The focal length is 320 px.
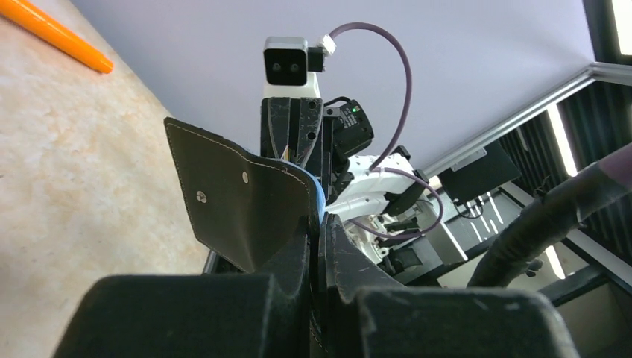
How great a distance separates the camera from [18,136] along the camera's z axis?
362mm

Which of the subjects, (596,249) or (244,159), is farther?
(596,249)

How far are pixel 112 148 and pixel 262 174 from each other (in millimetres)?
437

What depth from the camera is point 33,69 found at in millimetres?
436

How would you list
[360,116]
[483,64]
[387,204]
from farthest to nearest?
[483,64] → [387,204] → [360,116]

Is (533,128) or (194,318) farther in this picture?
(533,128)

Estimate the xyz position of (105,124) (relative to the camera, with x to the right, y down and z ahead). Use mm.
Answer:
(-341, -87, 503)

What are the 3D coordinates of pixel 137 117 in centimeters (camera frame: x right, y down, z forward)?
(-34.3, -11.5, 59.6)

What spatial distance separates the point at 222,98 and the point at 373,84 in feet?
1.21

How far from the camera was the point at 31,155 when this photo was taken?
364mm

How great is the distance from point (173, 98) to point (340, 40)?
1.354ft

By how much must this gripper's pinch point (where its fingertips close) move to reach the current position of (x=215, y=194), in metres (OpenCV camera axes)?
(-0.066, -0.010, 0.051)

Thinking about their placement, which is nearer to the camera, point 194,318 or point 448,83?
point 194,318

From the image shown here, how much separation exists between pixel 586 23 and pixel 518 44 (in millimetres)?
172

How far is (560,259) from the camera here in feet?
13.31

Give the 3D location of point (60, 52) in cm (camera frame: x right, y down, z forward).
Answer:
(-41.4, -20.1, 50.5)

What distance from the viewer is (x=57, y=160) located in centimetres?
39.0

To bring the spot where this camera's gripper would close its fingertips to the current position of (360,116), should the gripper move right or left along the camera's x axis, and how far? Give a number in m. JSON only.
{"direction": "right", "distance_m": 0.048}

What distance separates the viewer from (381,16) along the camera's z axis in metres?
0.72

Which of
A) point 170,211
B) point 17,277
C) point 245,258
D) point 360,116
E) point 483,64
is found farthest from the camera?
point 483,64

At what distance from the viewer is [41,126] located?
396 mm

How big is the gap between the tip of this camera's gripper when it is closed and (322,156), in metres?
0.17

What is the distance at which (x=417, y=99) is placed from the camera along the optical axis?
0.82m

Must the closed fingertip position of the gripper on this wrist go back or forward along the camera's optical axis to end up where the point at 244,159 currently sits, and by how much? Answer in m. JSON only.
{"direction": "forward", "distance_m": 0.021}

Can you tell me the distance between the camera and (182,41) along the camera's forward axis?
70.7 cm

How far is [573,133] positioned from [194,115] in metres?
3.62

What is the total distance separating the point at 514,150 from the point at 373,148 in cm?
416.9
